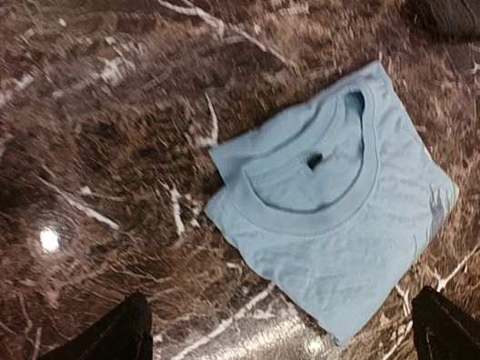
- The light blue T-shirt at 335,197 is how far from the camera in m? Just the number.
= 0.277
- For alignment with the light blue T-shirt at 335,197, what lateral step should the arm take in m?
= right 0.050
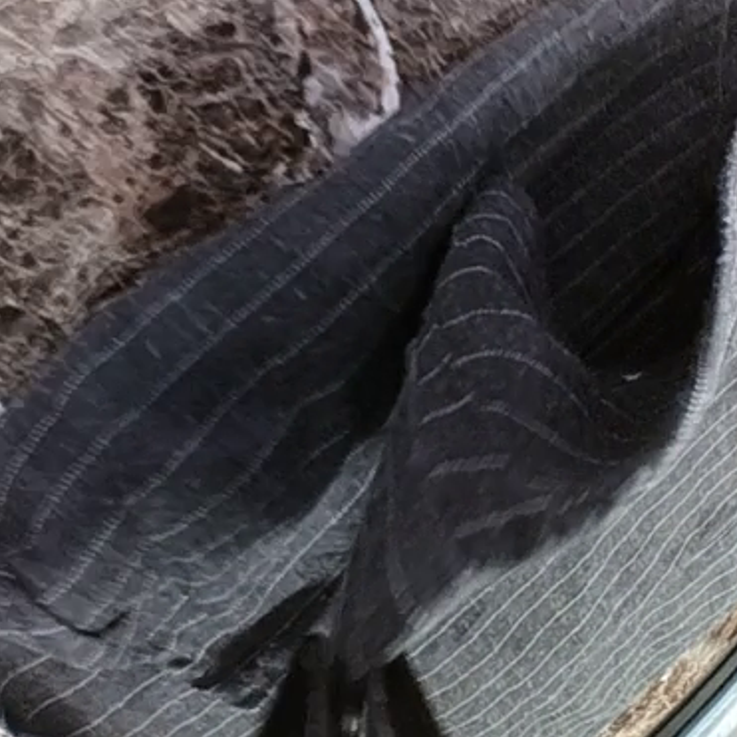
- The pinstriped cloth at 551,376 is how far from the camera in m? Just the number.
= 0.151
- For alignment with the pinstriped cloth at 551,376, what lateral step should the arm take in m?
= right 0.048
